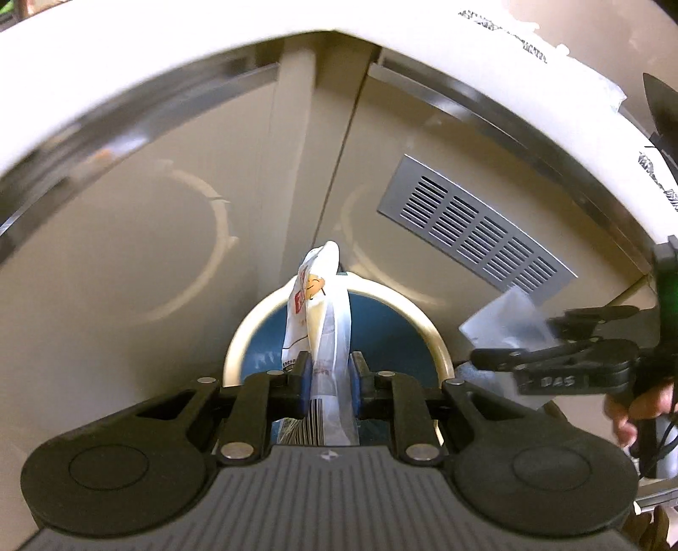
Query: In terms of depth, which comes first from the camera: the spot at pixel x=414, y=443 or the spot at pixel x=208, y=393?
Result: spot at pixel x=414, y=443
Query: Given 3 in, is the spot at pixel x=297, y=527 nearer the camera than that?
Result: Yes
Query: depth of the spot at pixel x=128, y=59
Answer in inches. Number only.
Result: 3.6
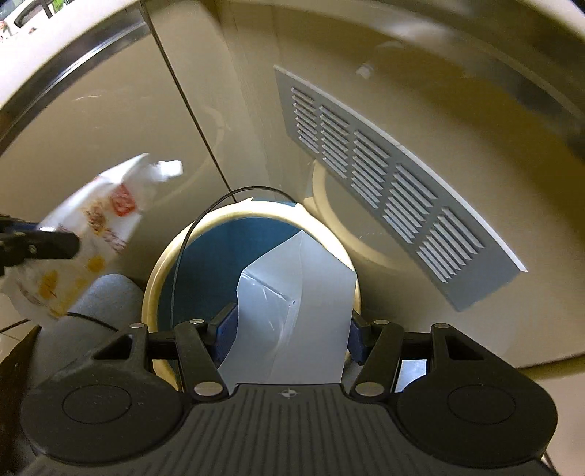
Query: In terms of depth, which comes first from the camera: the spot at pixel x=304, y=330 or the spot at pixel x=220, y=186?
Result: spot at pixel x=304, y=330
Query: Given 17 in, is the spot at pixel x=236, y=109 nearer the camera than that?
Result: Yes
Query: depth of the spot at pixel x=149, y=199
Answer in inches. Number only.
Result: 13.5
